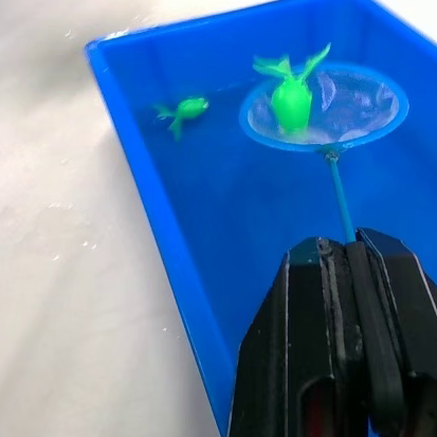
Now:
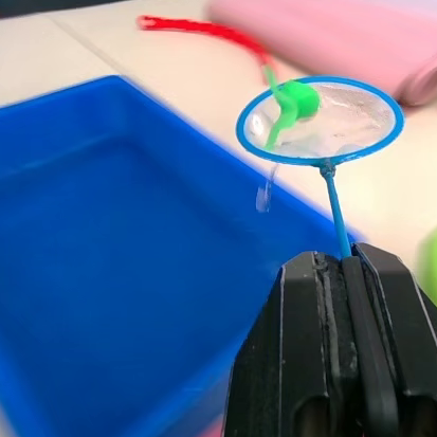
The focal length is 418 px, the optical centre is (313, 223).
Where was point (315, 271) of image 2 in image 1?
on the gripper
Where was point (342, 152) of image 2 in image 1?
moved
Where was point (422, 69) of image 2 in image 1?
out of view
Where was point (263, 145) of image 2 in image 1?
moved
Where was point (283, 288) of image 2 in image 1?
on the gripper
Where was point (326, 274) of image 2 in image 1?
on the gripper
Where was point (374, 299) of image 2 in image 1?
on the gripper
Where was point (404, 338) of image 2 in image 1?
on the gripper
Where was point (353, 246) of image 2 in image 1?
on the gripper
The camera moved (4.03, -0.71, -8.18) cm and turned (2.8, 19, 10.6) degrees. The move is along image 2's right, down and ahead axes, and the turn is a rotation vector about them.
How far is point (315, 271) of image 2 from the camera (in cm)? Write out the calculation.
Match in image 1: it moves with the camera, so can't triangulate
Estimated depth ≈ 7.8 cm
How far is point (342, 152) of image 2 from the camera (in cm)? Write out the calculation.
Match in image 1: it moved, so can't triangulate
Estimated depth ≈ 17.2 cm
